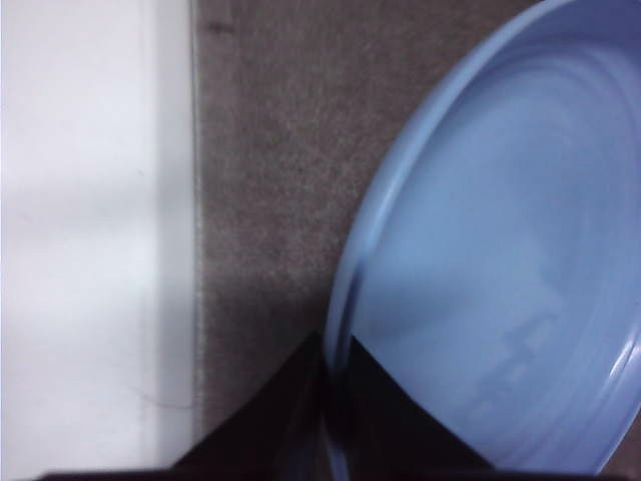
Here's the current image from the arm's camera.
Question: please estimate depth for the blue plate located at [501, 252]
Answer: That's 16.4 cm.

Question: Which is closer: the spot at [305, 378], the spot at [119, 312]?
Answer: It's the spot at [305, 378].

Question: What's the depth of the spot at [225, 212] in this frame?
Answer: That's 15.9 cm.

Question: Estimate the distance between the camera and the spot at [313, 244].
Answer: It's roughly 17.0 cm from the lens.

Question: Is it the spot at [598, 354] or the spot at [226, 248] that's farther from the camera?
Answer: I think the spot at [598, 354].

